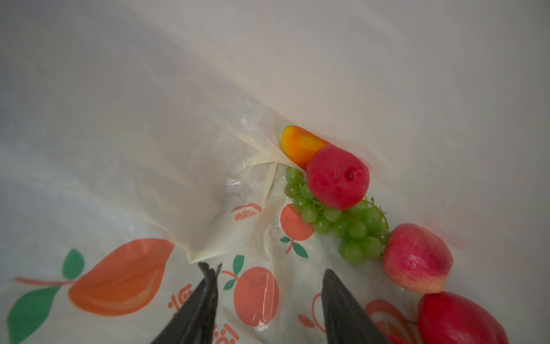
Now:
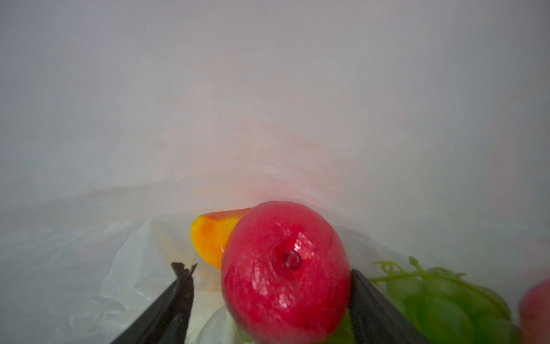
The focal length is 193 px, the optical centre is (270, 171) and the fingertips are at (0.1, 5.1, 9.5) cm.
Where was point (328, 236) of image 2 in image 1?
[367, 176]
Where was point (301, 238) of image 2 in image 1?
[358, 171]
